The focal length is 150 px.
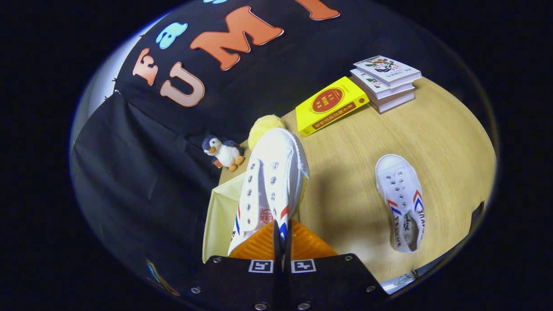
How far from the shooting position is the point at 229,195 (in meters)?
0.40

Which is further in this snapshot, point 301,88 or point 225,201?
point 301,88

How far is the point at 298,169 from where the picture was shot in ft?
0.47

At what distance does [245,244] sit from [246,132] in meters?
0.94

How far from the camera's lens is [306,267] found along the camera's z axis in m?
0.06

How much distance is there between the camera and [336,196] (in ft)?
1.03

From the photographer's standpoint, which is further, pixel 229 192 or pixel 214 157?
pixel 214 157

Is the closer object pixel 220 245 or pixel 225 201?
pixel 220 245

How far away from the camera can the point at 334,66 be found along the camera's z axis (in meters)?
0.54

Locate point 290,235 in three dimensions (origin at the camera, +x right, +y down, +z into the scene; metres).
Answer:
(0.010, 0.074, 0.102)

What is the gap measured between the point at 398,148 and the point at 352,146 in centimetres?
13.1

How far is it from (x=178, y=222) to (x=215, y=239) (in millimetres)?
750

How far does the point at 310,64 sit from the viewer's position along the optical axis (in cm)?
55.2

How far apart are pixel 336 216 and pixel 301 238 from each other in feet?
0.75

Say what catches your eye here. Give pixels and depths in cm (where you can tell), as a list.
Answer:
- cream storage box [219,215]: 35.6 cm
- table [363,181]: 29.2 cm
- held shoe [272,181]
- small penguin toy [223,152]: 68.8 cm
- yellow plush ball [264,127]: 53.2 cm
- yellow book [330,104]: 44.9 cm

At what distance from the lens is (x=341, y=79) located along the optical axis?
47.1cm

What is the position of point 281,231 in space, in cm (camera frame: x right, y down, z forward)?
(0.4, 7.4, 11.1)

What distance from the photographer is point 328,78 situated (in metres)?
0.60
